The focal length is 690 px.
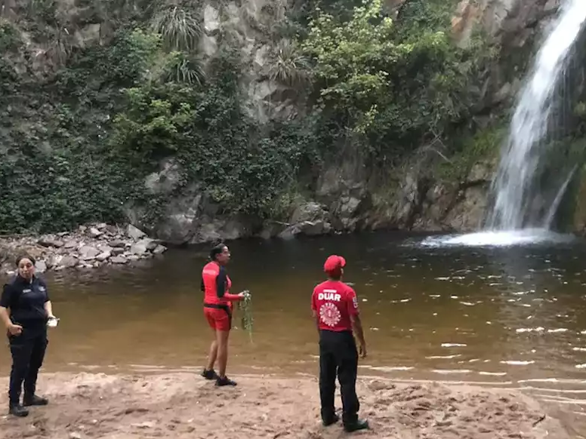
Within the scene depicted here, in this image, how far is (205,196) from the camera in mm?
23091

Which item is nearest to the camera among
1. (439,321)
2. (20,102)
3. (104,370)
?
(104,370)

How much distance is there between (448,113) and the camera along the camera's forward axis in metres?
24.9

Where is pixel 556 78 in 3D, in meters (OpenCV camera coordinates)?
(8.71, -4.65, 23.22)

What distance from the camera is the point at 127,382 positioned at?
25.4ft

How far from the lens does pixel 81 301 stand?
13250 millimetres

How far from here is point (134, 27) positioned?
23857mm

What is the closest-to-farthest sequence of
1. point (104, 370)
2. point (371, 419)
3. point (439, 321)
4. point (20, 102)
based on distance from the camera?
point (371, 419) → point (104, 370) → point (439, 321) → point (20, 102)

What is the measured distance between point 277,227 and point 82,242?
7.21m

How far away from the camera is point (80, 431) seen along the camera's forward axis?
626cm

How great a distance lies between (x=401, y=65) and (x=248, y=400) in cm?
2031

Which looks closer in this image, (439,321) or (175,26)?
(439,321)

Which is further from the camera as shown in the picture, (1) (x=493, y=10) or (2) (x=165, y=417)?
(1) (x=493, y=10)

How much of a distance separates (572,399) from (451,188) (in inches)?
734

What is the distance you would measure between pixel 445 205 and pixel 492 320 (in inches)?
589

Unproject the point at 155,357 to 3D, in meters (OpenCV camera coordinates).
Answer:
(-1.84, 1.86, 9.15)

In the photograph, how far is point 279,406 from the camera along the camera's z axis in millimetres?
6807

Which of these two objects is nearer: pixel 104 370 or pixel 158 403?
pixel 158 403

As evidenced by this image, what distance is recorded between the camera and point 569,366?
8.31 metres

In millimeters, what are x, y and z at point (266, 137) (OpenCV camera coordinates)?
(-956, -2895, 24338)

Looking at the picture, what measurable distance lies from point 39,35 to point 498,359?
1978 cm

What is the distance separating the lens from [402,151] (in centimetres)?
2594

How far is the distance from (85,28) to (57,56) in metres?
1.46
